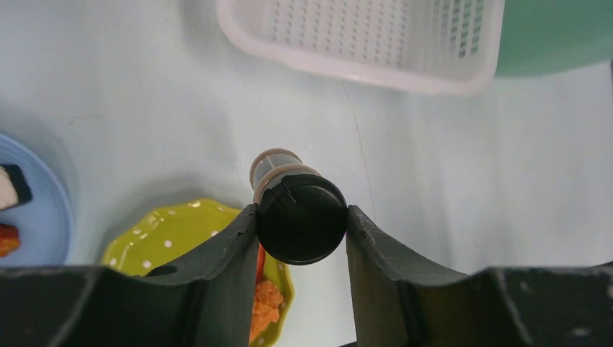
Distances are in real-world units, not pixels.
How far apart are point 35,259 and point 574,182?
0.69 meters

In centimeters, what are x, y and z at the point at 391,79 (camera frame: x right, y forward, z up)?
(7.3, 27.5, 8.4)

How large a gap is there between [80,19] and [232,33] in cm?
18.5

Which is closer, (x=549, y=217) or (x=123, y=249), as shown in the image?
(x=123, y=249)

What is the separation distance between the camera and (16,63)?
0.29 m

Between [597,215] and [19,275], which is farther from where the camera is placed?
[597,215]

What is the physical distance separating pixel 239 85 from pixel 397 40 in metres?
0.20

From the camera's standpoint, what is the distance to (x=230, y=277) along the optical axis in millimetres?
88

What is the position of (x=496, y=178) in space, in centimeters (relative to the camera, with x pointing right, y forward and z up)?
(26.3, 43.1, -0.7)

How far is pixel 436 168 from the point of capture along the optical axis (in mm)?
407

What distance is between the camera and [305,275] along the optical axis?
0.37m

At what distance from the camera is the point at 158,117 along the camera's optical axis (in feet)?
1.07

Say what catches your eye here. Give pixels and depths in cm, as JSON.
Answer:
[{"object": "black lid", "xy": [300, 220], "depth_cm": 14.1}, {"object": "white basket", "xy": [348, 65], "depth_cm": 26.4}, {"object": "green plate", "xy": [166, 225], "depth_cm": 32.0}]

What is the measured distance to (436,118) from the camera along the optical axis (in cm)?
40.6

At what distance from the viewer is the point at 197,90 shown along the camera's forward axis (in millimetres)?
335

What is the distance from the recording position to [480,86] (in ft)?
0.98

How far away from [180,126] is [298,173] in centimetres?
22.8
